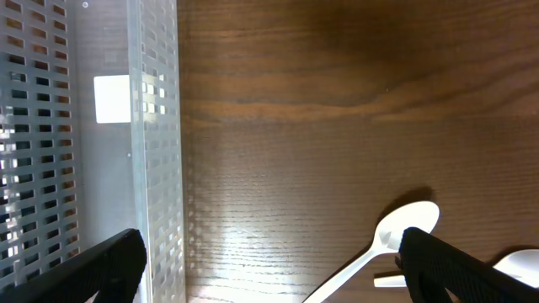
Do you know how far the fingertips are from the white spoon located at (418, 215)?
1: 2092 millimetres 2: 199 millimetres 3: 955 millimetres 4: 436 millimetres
2
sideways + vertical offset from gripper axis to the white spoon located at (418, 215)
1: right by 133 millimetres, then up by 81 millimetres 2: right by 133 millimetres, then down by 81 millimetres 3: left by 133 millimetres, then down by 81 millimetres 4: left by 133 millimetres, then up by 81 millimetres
2
